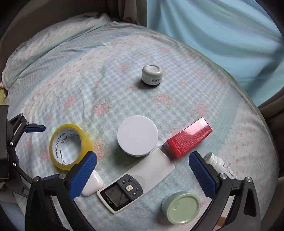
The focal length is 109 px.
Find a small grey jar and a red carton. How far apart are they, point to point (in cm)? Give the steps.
Small grey jar: at (152, 75), depth: about 25.2 cm
Red carton: at (188, 138), depth: about 18.9 cm
Difference across the image: about 15.7 cm
Depth difference = 25.2 - 18.9 = 6.3 cm
Total distance = sqrt(difference across the image^2 + depth difference^2) = sqrt(15.7^2 + 6.3^2) = 16.9 cm
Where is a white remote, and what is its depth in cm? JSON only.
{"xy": [135, 181], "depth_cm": 17.5}
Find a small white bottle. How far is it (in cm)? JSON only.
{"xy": [220, 165], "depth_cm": 15.9}
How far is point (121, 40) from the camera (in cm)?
40.3
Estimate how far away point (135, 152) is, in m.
0.169
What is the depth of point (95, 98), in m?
0.252
